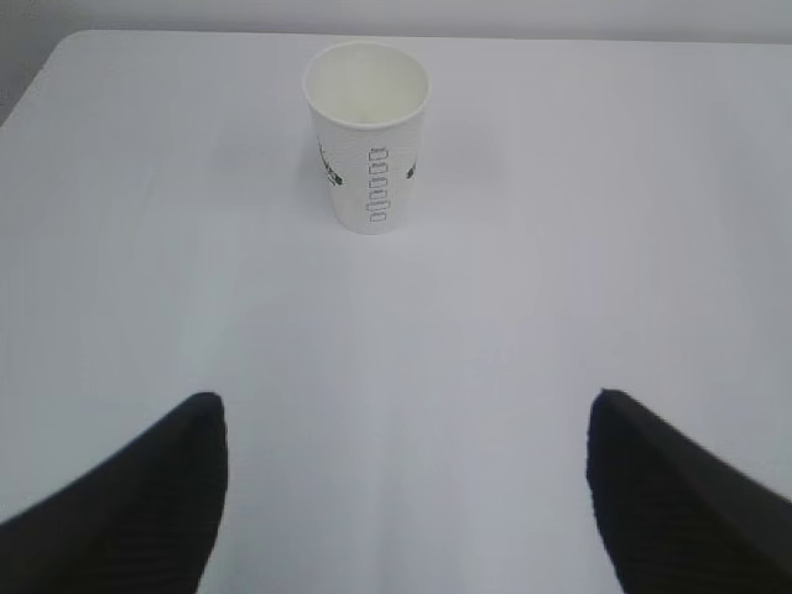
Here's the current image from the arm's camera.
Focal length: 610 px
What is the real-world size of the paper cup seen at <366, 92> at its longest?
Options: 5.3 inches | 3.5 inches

5.3 inches

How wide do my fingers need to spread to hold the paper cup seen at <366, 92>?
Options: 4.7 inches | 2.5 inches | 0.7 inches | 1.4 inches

2.5 inches

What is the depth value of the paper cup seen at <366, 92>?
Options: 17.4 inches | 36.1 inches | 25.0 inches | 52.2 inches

17.4 inches

